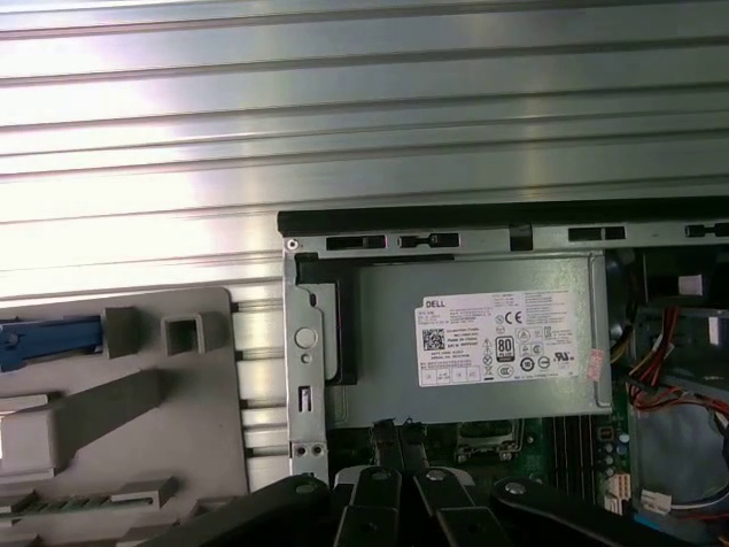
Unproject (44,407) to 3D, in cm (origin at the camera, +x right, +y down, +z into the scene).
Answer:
(-16.7, 7.0, 23.3)

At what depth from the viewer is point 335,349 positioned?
0.201 meters

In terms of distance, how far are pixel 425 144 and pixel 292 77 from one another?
122 mm

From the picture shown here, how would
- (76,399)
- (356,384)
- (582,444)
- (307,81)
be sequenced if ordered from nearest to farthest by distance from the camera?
(356,384) < (76,399) < (582,444) < (307,81)

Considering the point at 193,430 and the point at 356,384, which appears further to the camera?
the point at 193,430

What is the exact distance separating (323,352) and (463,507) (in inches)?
4.32

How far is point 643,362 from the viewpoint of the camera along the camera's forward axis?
320mm

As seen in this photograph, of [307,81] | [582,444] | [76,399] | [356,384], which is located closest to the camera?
[356,384]

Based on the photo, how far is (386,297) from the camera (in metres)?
0.213

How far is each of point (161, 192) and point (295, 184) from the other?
0.110 m

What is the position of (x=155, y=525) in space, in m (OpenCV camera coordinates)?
(-0.164, 0.198, 0.349)

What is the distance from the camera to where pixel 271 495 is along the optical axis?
104mm

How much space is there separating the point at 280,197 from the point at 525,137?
0.682 ft

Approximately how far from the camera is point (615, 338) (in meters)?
0.310

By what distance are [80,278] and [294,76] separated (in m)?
0.240

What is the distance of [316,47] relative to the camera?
375 millimetres

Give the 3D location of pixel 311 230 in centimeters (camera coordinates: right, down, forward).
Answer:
(-2.4, -1.9, 20.4)

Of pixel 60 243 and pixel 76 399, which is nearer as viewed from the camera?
pixel 76 399

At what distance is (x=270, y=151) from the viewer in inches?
14.64

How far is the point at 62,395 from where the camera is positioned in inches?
14.00

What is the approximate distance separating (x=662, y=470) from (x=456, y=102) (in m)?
0.346

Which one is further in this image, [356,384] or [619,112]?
[619,112]

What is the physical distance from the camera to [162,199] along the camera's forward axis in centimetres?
36.9
